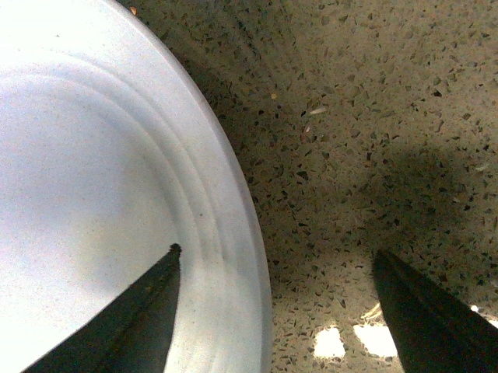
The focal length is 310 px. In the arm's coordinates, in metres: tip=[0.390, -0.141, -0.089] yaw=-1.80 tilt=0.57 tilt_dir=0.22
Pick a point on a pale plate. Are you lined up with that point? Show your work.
Pale plate: pixel (93, 195)
Spot straight below the gripper: (273, 259)
Offset right in the picture: about -0.068 m
Offset up in the picture: about 0.019 m
Picture right, in the arm's axes = (cos(yaw), sin(yaw)) = (cos(-1.80), sin(-1.80)) = (-0.227, -0.974)
Picture up, in the arm's axes = (-sin(yaw), cos(yaw)) = (0.974, -0.227)
Move = offset right * picture right + offset up * picture up = -0.068 * (-0.227, -0.974) + 0.019 * (0.974, -0.227) = (0.034, 0.062) m
Target = tip + move = (0.390, -0.141) + (0.034, 0.062) = (0.424, -0.079) m
Distance to move = sqrt(0.034^2 + 0.062^2) = 0.071 m
Lined up (within 0.02 m)? 0.071 >= 0.02, so no
